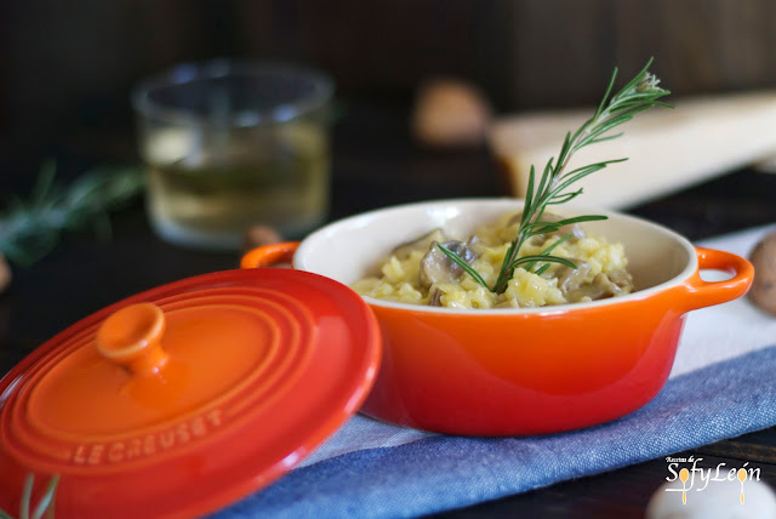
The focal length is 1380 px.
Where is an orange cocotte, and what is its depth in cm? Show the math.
Position in the image: (519, 341)
Endpoints: (243, 264), (741, 294)
Size in pixels = sqrt((741 - 243)**2 + (294 - 264)**2) = 499 px
Real size ~ 14.2 cm
Distance = focal length * real size / size in pixels = 1380 * 14.2 / 499 = 39.3 cm
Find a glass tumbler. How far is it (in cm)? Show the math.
Position in the image: (234, 149)
Endpoints: (147, 164), (329, 135)
Size in pixels = sqrt((329 - 147)**2 + (164 - 135)**2) = 184 px
Real size ~ 8.0 cm
Distance = focal length * real size / size in pixels = 1380 * 8.0 / 184 = 60.0 cm
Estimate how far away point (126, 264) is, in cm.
58.7
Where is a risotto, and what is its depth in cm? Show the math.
Position in the image: (486, 258)
Endpoints: (353, 285), (627, 263)
Size in pixels = sqrt((627 - 353)**2 + (285 - 263)**2) = 275 px
Real size ~ 8.3 cm
Distance = focal length * real size / size in pixels = 1380 * 8.3 / 275 = 41.7 cm
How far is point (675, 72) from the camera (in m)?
0.748
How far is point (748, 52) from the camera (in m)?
0.722
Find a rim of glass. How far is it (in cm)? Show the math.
Position in the image: (224, 70)
Endpoints: (130, 95), (334, 87)
Size in pixels = sqrt((334 - 130)**2 + (95 - 87)**2) = 204 px
Real size ~ 9.3 cm
Distance = focal length * real size / size in pixels = 1380 * 9.3 / 204 = 62.9 cm
